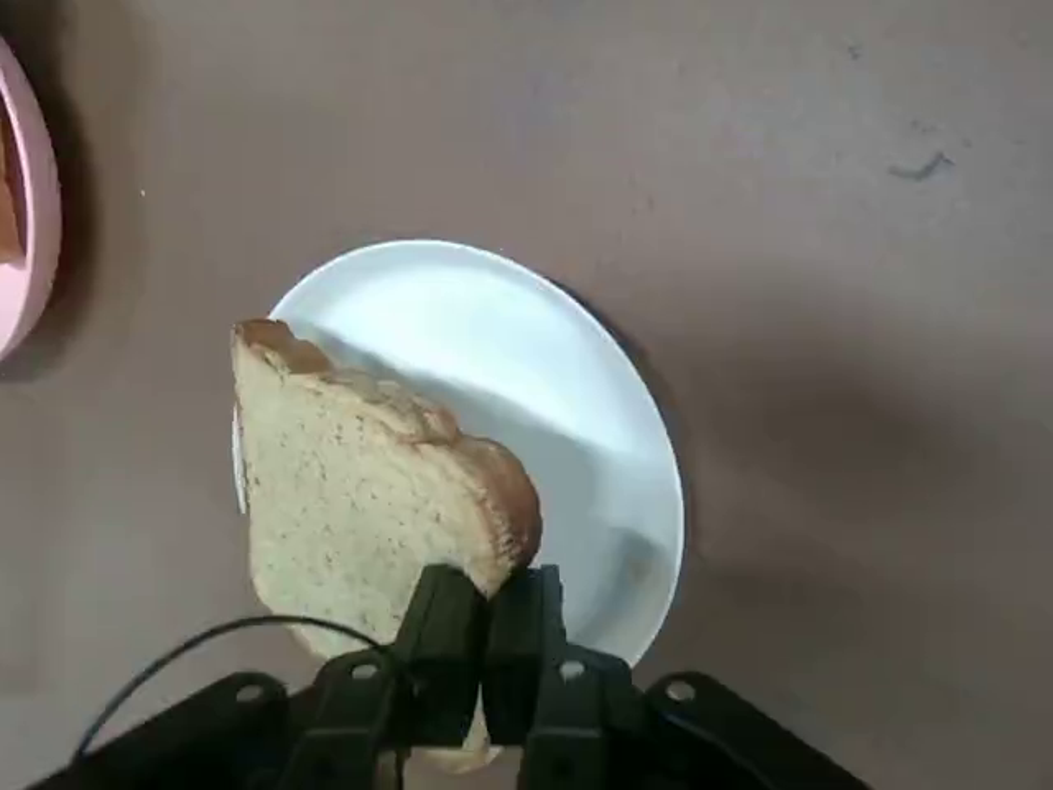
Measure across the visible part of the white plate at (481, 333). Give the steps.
Actual size ≈ 15.0 cm
Opposite edges: (368, 247), (675, 580)
Apparent size = √((675 - 368)² + (580 - 247)²) = 453 px
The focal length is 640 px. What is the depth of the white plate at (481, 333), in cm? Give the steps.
Distance from the camera = focal length × actual size / apparent size = 640 × 15.0 / 453 = 21.2 cm
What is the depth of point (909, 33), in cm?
16.7
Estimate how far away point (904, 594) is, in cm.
19.6
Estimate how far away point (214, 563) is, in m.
0.31
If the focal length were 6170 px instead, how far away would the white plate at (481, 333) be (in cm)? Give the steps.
Distance from the camera = focal length × actual size / apparent size = 6170 × 15.0 / 453 = 204.3 cm
